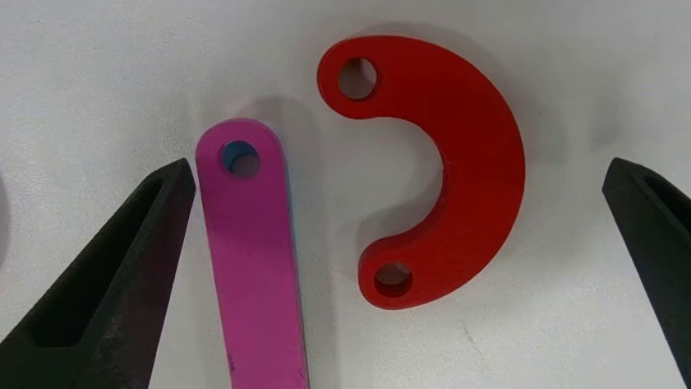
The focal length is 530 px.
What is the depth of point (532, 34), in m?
0.122
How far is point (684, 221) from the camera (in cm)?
9.7
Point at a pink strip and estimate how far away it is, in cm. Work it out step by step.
Position in the image: (257, 294)
Opposite edges: (219, 308), (299, 298)
Apparent size = √((299 - 219)² + (308 - 298)²) = 81 px
Actual size ≈ 2.0 cm
Depth = focal length × actual size / apparent size = 530 × 2.0 / 81 = 13.1 cm
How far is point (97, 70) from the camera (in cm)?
12.3
